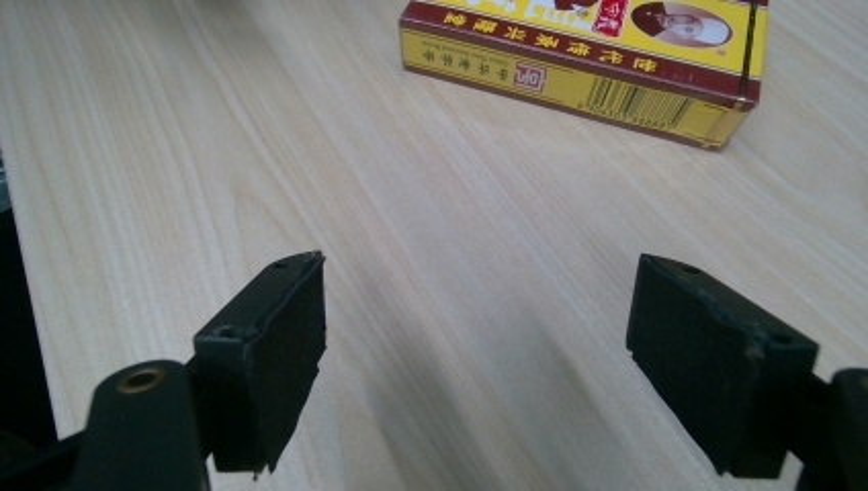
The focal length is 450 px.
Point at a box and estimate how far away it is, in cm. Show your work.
Position in the image: (584, 62)
Edges: (430, 74), (762, 74)
Span in pixels = 762 - 430 = 332 px
Actual span ≈ 11.1 cm
Depth = focal length × actual span / span in pixels = 450 × 11.1 / 332 = 15.0 cm
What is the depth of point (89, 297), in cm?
13.7
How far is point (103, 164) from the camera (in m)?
0.160
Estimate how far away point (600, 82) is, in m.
0.149
